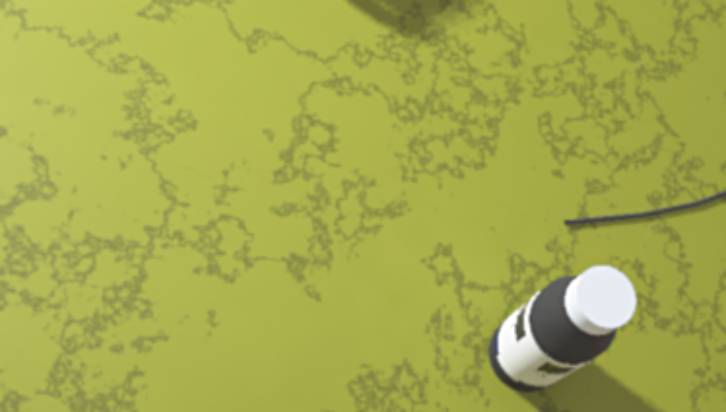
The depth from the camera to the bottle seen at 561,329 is 17 inches.
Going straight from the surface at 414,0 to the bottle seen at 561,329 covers 10 inches.
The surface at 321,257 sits 21 inches from the camera.
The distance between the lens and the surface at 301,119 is 22 inches.
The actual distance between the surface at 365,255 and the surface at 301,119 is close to 4 inches.
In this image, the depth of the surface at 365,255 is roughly 21 inches.
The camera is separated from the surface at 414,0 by 24 inches.
